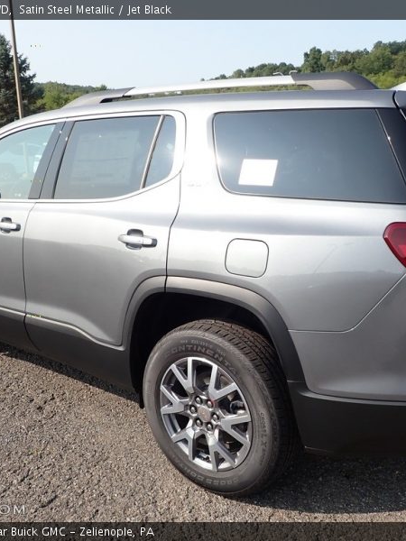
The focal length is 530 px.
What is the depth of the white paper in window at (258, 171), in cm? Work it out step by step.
Edges: (239, 172), (276, 172)
True span ≈ 16.4 cm
Apparent span = 276 − 239 = 37 px
Depth = focal length × true span ÷ apparent span = 530 × 16.4 ÷ 37 = 234.9 cm
